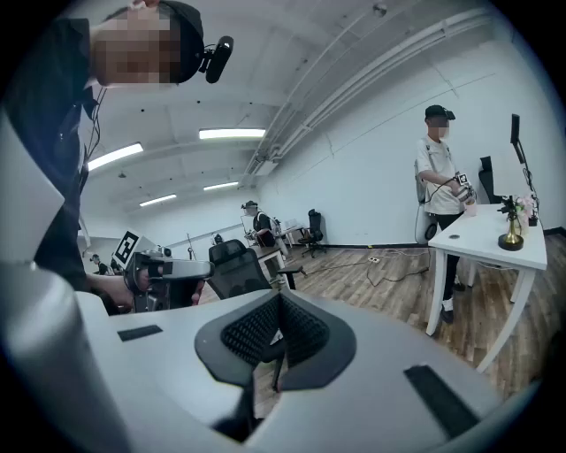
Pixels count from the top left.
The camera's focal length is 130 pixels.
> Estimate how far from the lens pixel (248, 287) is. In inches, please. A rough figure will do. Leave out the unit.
42
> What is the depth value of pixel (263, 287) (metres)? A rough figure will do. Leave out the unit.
1.13
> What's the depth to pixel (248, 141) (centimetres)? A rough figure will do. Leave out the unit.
338
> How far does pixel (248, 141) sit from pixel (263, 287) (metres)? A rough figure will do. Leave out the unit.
3.75
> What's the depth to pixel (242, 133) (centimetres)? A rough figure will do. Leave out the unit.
213
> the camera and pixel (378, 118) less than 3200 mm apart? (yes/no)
Yes.
